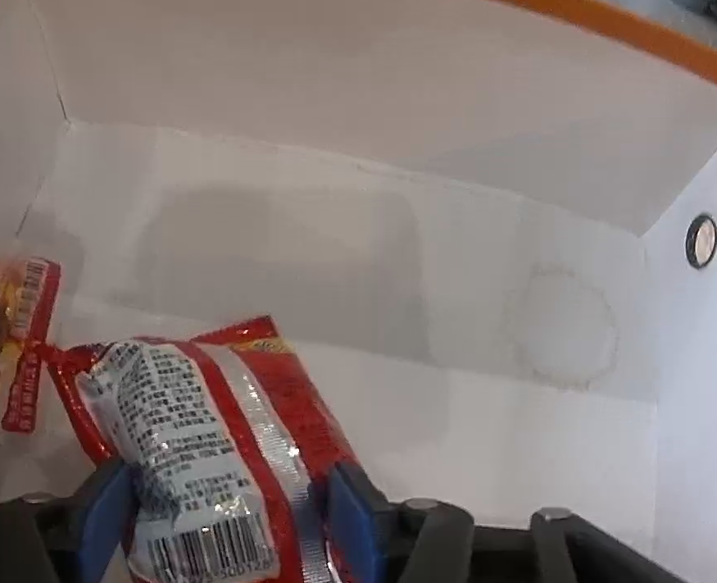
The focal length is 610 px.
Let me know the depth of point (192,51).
222 mm.
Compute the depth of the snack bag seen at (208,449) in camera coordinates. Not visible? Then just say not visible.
133 mm.
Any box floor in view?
Yes.
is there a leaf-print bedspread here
No.
